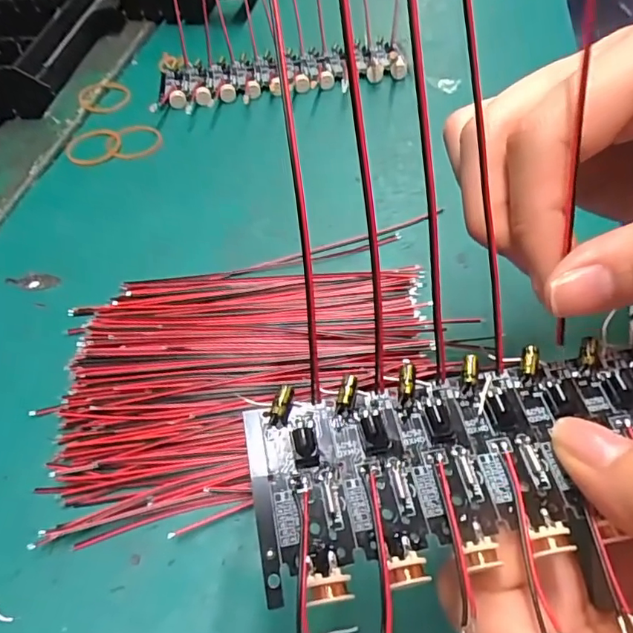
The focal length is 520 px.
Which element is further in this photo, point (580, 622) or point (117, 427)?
point (117, 427)

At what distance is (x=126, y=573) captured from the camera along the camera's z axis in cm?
16.6

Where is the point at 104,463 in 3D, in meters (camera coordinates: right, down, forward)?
(-0.075, 0.052, 0.184)

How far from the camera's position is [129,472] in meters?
0.18

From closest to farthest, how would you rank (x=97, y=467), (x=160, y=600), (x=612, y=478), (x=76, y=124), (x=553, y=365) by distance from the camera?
1. (x=612, y=478)
2. (x=553, y=365)
3. (x=160, y=600)
4. (x=97, y=467)
5. (x=76, y=124)

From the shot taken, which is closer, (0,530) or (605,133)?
(605,133)

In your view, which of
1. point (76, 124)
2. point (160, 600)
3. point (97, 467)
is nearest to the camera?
point (160, 600)

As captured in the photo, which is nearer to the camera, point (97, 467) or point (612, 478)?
point (612, 478)

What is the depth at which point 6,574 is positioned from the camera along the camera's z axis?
0.17 m

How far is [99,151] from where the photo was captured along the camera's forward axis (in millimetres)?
301

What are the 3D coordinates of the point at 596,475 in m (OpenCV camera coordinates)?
(0.059, 0.033, 0.109)

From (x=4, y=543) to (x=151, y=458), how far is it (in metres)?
0.05

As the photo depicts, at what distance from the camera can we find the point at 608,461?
10.9cm

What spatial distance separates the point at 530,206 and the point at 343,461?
0.08m

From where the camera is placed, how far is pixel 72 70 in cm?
35.0

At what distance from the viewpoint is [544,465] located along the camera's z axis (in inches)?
4.69

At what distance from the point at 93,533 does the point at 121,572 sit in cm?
1.6

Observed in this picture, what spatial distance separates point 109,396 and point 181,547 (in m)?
0.06

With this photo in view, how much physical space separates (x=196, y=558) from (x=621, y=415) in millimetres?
132

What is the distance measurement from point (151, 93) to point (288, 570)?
330 mm

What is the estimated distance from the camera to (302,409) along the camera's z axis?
0.12 metres

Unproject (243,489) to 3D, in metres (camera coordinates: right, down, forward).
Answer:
(-0.025, 0.059, 0.177)

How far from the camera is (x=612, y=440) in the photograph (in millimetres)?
113
